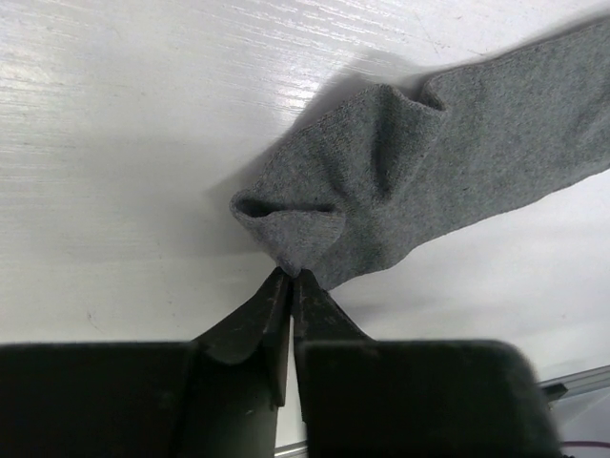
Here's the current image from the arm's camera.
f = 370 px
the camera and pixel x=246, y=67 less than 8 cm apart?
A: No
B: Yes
A
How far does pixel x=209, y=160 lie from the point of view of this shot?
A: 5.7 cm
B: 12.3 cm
B
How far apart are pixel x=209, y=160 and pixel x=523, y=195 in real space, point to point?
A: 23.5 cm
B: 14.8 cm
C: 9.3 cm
B
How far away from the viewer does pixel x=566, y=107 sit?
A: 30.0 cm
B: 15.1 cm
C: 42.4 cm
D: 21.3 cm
B
